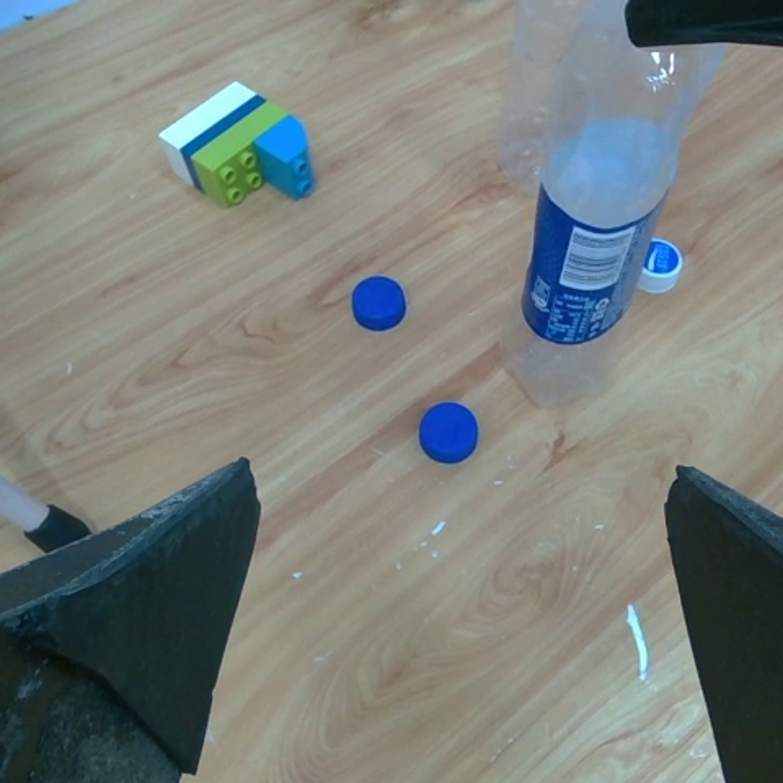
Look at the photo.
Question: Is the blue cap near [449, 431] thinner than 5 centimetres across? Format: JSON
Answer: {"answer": true}

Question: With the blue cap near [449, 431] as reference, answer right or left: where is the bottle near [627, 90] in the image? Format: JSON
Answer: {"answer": "right"}

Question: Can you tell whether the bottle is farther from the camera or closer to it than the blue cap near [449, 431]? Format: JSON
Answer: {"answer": "closer"}

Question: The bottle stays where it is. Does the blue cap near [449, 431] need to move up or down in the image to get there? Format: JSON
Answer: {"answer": "up"}

